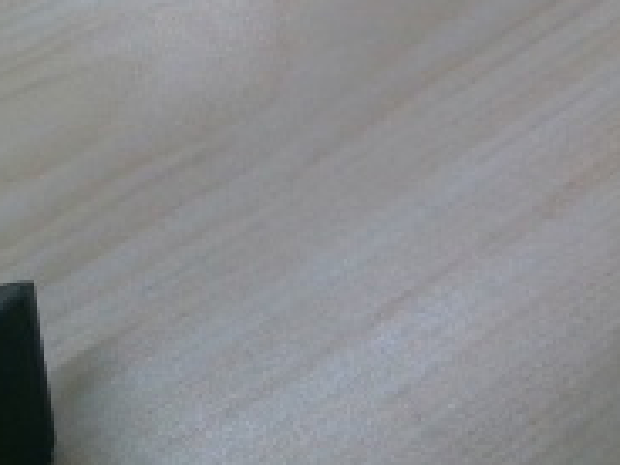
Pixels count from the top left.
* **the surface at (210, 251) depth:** 0.104m
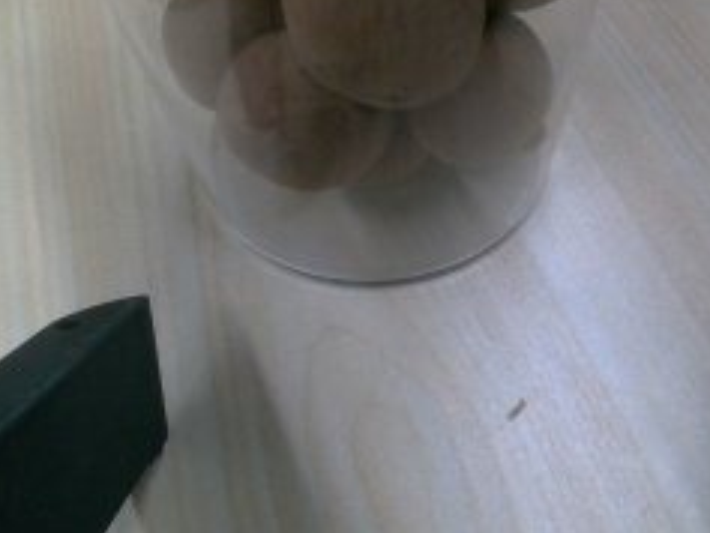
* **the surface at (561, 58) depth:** 0.105m
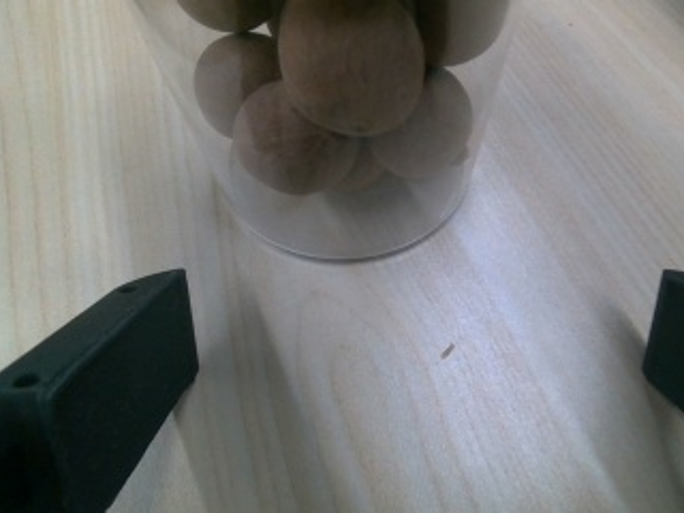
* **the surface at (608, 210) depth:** 0.141m
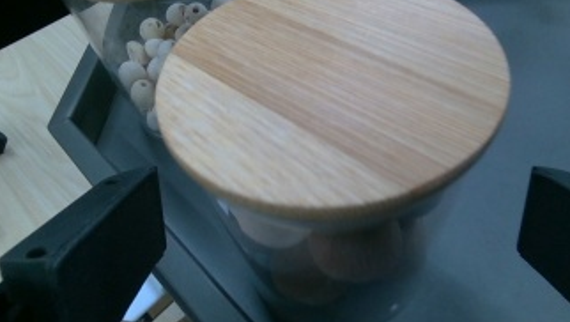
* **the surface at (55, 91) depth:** 0.429m
